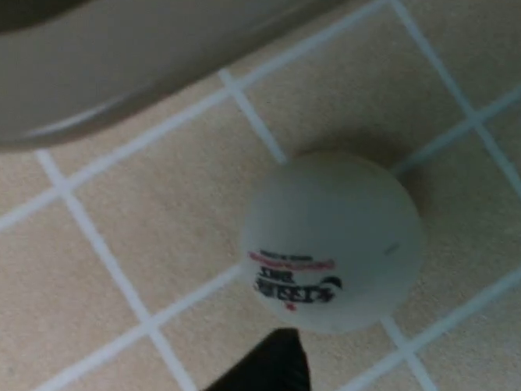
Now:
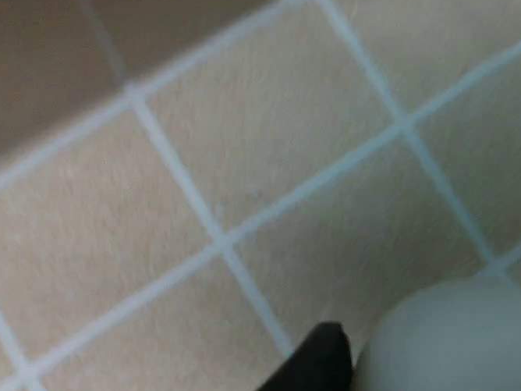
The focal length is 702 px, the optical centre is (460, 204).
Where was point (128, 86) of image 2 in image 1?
out of view
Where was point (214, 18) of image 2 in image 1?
out of view
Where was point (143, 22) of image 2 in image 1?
out of view
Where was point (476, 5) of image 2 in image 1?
out of view
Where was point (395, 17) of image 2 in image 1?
out of view
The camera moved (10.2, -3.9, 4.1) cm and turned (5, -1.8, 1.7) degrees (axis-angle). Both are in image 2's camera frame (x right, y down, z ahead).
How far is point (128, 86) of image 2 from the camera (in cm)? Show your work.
In image 1: out of view, so can't triangulate
Depth by eye ≈ 16.1 cm
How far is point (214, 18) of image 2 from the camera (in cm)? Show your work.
In image 1: out of view, so can't triangulate
Depth by eye ≈ 16.4 cm
